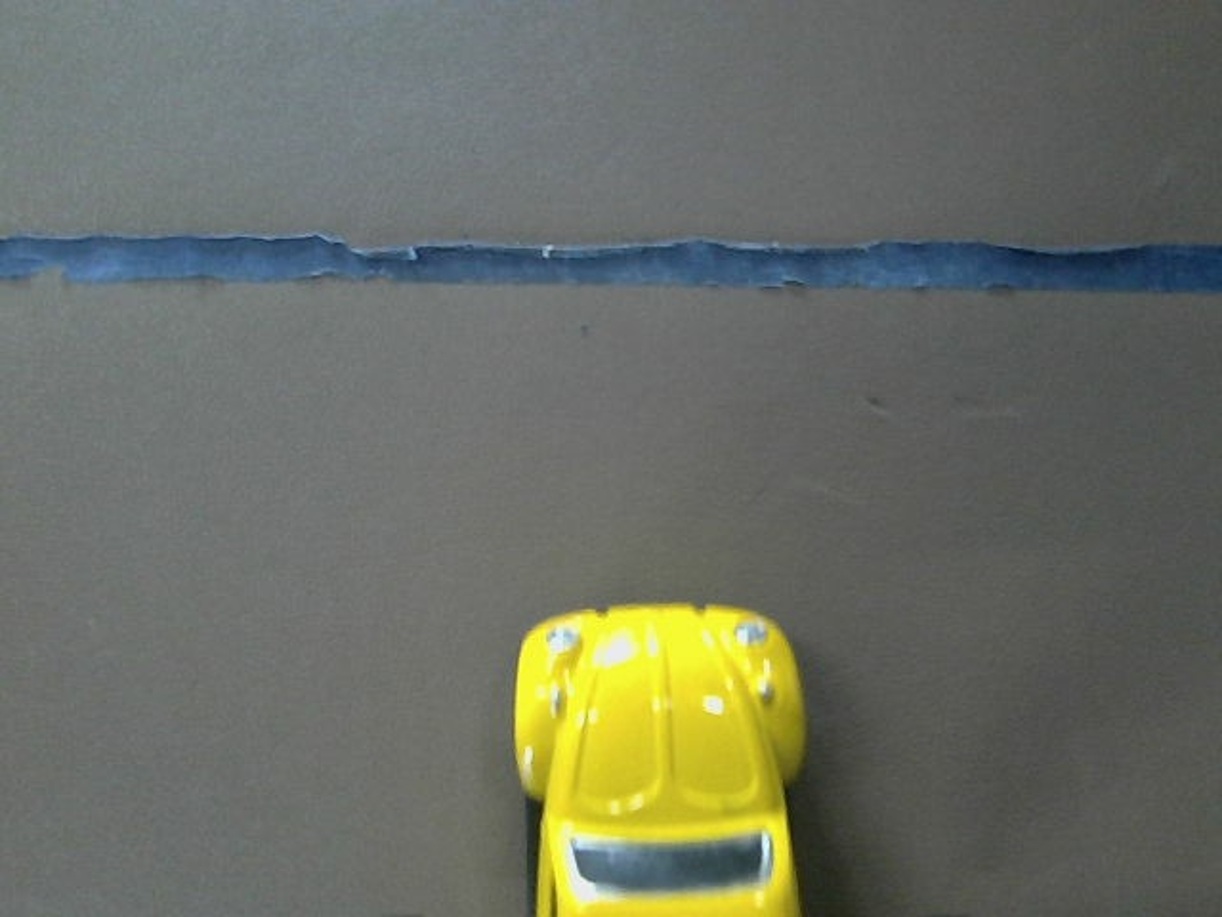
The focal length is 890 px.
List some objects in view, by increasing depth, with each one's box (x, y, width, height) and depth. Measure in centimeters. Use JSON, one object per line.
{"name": "yellow toy car", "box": [516, 606, 290, 311], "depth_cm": 13.0}
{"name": "blue tape strip", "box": [0, 235, 1222, 57], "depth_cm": 17.5}

